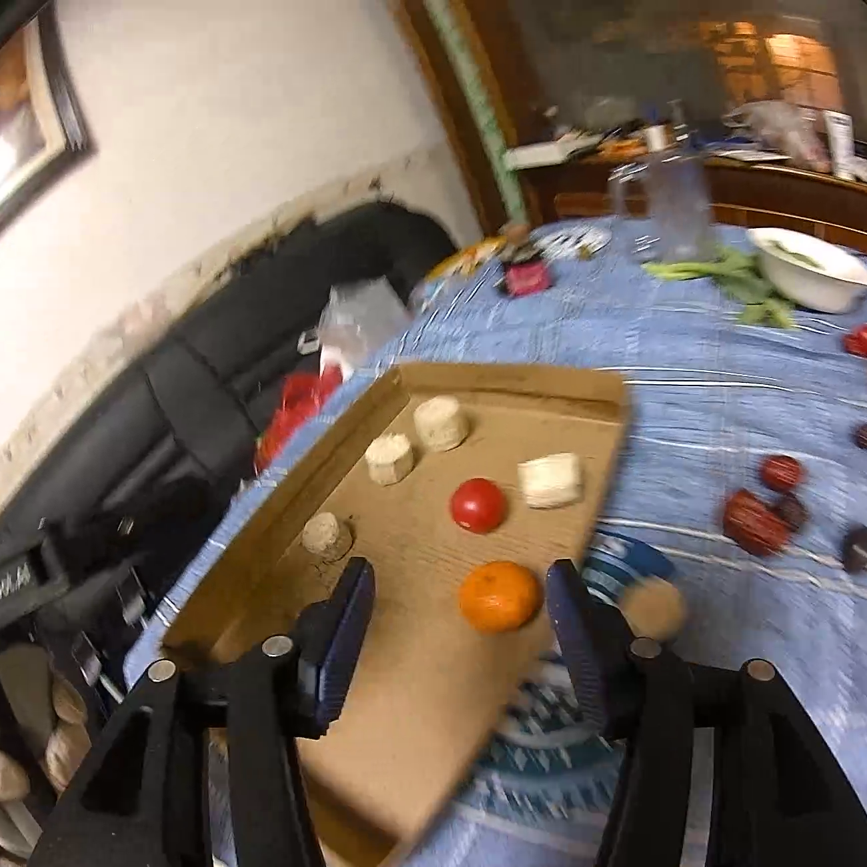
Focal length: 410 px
The width of the red tomato is 3.3 cm.
Comparing the shallow cardboard box and the red tomato, the smaller distance from the camera belongs to the red tomato.
The real-world distance between the red tomato at (478, 504) and the shallow cardboard box at (511, 383) is approximately 11.2 cm.
